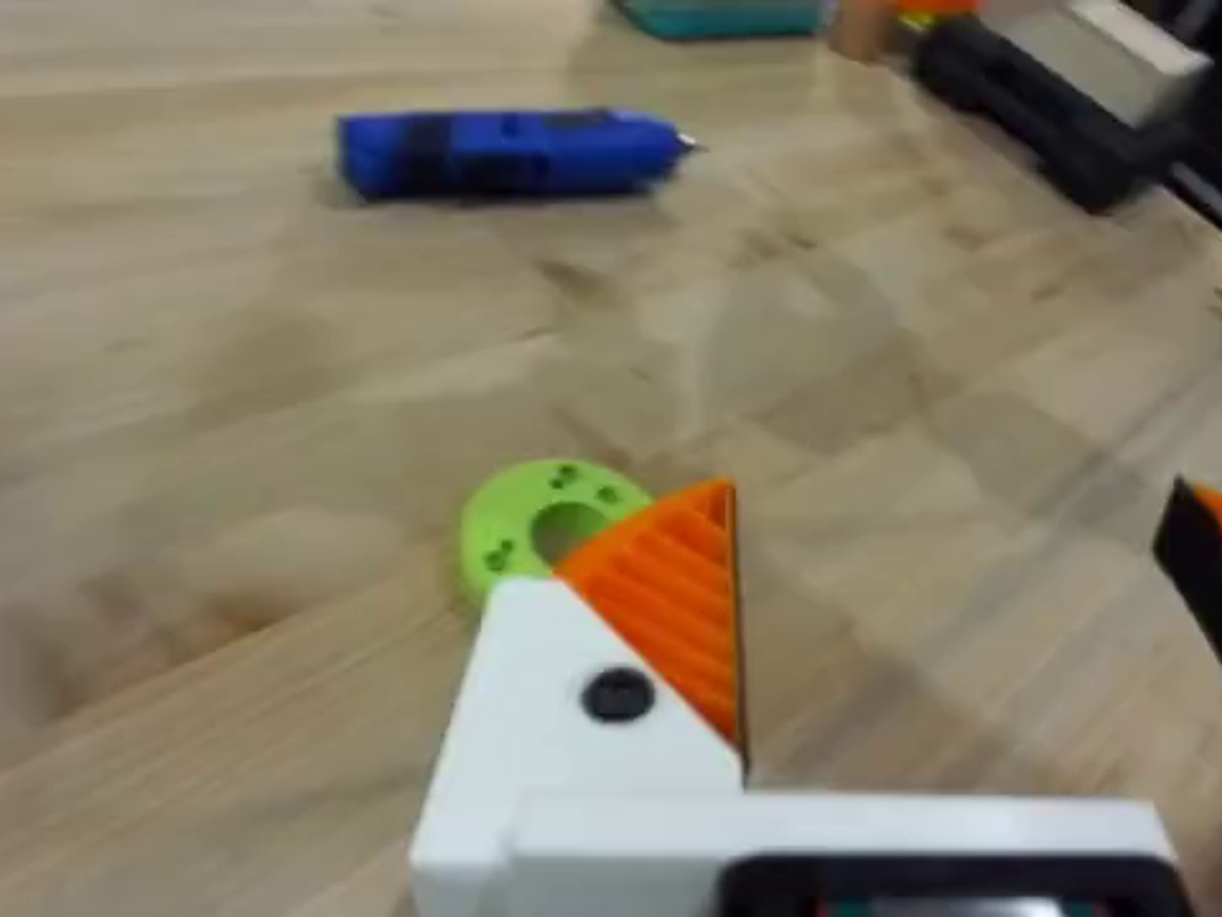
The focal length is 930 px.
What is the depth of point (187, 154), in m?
0.47
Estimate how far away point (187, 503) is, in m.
0.35
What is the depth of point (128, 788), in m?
0.29
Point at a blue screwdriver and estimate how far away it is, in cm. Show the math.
Pixel: (584, 151)
Endpoints: (514, 110), (516, 194)
Size in the image = sqrt((516 - 514)^2 + (194 - 110)^2) = 84 px
Physical size ≈ 4.5 cm
Depth = focal length * physical size / size in the image = 930 * 4.5 / 84 = 49.8 cm
